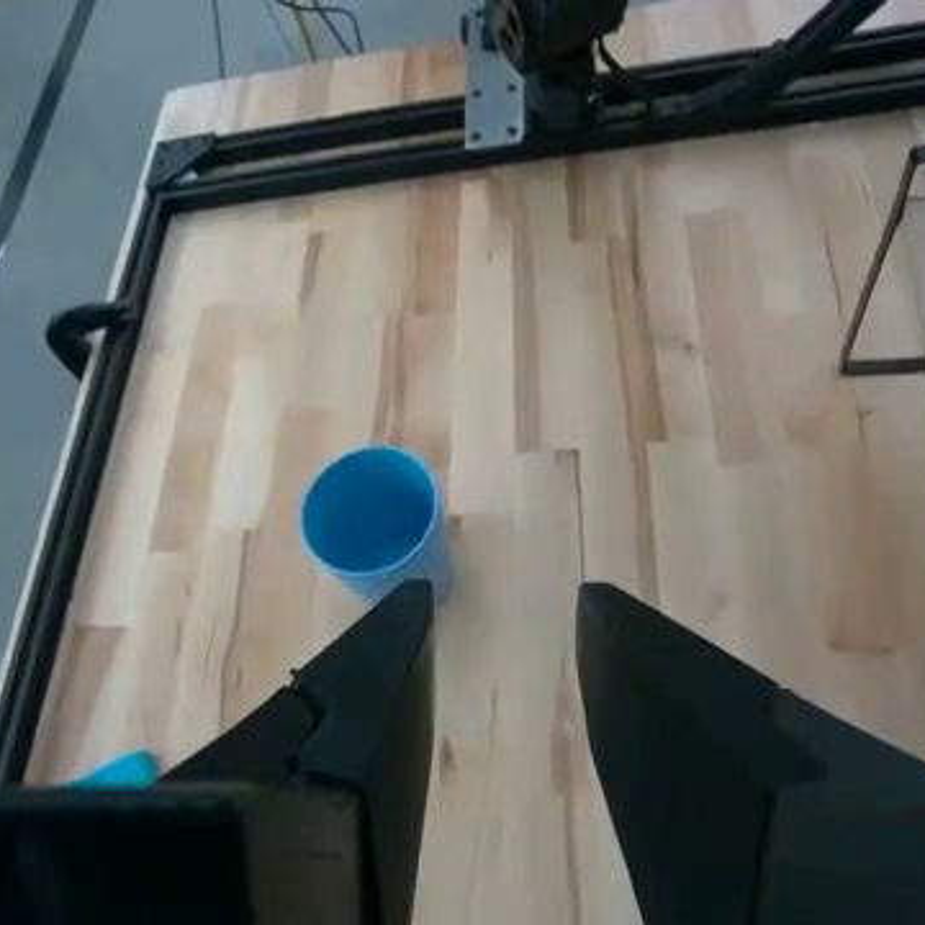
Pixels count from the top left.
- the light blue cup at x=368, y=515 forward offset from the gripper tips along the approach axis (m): 0.384
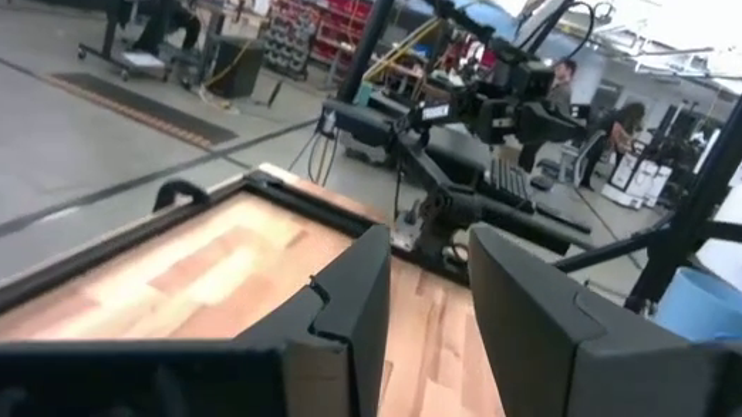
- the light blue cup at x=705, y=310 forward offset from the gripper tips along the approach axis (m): 0.262
